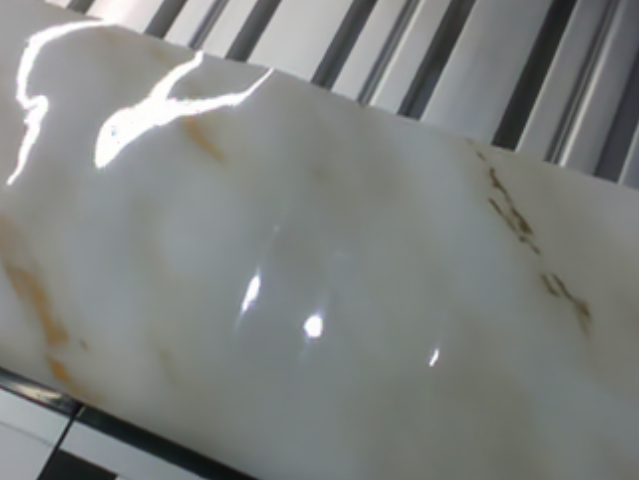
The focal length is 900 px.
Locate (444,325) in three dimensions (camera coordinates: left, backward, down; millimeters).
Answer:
(-45, -325, 31)

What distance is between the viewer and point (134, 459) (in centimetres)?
29.1

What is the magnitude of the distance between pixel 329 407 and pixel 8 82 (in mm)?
199

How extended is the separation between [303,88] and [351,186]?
51 mm

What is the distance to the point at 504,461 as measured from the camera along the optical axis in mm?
303

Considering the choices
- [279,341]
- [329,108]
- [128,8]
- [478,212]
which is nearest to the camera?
[279,341]

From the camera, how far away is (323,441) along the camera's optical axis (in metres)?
0.307

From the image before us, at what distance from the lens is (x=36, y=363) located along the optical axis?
0.323 metres

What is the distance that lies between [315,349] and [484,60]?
0.146m

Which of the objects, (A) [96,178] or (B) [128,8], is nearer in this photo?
(A) [96,178]

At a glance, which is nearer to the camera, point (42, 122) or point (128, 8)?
point (42, 122)

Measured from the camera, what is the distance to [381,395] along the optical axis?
31.4 cm

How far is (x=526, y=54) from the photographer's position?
38.3cm

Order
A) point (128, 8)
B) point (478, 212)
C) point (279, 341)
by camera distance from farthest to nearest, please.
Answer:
point (128, 8)
point (478, 212)
point (279, 341)

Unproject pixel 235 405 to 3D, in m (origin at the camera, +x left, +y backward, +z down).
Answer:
(0.029, -0.314, 0.058)

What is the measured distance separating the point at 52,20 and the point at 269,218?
0.143 metres

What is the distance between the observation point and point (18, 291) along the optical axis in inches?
13.24

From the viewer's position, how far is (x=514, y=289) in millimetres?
331

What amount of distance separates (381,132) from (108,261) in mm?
120

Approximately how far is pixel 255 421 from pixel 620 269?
143 millimetres

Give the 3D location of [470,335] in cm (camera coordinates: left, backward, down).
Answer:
(-5.4, -32.4, 3.4)

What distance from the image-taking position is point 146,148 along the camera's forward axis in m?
0.365
